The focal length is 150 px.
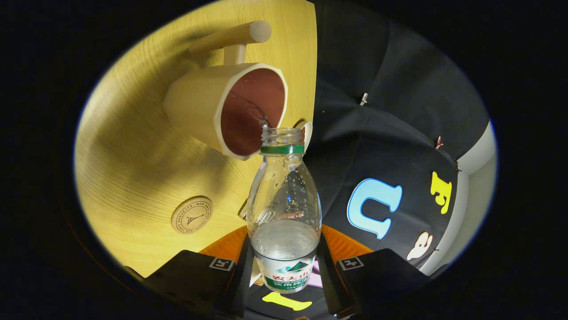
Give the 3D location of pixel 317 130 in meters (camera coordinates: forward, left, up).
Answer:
(0.844, -0.185, 0.246)

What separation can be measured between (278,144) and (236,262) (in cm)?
9.6

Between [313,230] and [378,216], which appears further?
[378,216]

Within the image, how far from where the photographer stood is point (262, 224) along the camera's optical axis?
96mm

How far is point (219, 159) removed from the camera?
23.7 centimetres

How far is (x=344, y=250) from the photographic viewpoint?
0.278 ft

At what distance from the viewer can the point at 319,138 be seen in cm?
82.7

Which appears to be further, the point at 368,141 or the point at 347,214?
the point at 368,141

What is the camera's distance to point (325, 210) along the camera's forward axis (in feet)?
2.03

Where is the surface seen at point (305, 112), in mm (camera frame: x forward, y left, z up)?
(539, -74, 244)

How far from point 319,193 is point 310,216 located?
59.0cm

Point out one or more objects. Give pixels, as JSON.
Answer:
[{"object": "yellow wooden table", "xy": [133, 169]}, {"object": "clear plastic bottle", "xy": [284, 209]}]

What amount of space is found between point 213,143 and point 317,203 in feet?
0.29

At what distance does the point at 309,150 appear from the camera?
0.79 metres

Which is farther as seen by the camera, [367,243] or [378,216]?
[378,216]

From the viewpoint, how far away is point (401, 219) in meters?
0.54

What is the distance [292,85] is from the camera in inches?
13.58

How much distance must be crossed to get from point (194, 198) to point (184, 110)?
0.609ft
